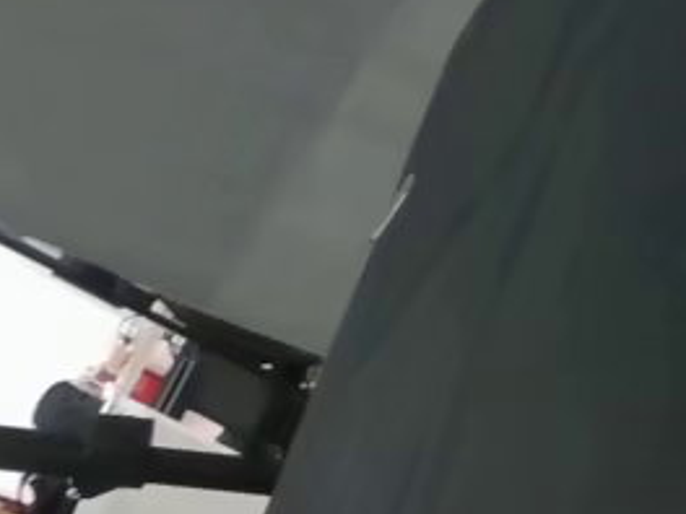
From the viewpoint of this shot, is pixel <284, 245> under 4 feet away? Write 1 for yes and 0 for no.
0

How distant is pixel <661, 112> from pixel <76, 63>? Report lengths in feet.
5.2 feet

For this image, is pixel <461, 208> less than 1 foot away from the camera? Write 1 for yes and 0 for no.
0

Quick one: pixel <661, 112> or pixel <118, 195>, which is farther out from the camera?
pixel <118, 195>

Would you say pixel <287, 180> sits under 16 feet away from the camera? Write 1 for yes and 0 for no.
1

